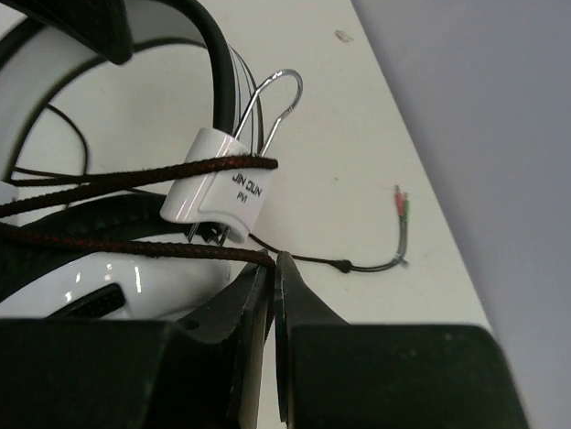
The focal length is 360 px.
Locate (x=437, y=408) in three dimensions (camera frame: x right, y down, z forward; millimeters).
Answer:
(13, 16, 29)

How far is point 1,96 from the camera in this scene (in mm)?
179

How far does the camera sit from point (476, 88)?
478mm

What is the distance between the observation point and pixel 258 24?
53.6 cm

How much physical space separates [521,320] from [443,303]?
4.17 inches

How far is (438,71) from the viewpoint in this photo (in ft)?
1.716

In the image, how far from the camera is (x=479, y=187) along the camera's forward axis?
19.86 inches

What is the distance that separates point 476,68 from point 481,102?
4.5cm

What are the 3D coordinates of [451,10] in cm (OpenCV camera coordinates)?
(22.7, -27.8, 48.7)

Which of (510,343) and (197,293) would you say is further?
(510,343)

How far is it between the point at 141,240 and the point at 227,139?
4.5cm

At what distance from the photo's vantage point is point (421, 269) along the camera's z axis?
50.6cm

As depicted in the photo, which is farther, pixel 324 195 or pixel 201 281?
pixel 324 195

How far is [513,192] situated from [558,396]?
0.278 meters

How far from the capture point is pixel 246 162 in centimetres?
12.3

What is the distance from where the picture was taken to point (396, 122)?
57.9 cm

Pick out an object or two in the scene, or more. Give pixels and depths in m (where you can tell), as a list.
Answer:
- white slider [220,190]: 0.122 m
- braided cord [133,183]

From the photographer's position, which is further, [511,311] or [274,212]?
[511,311]
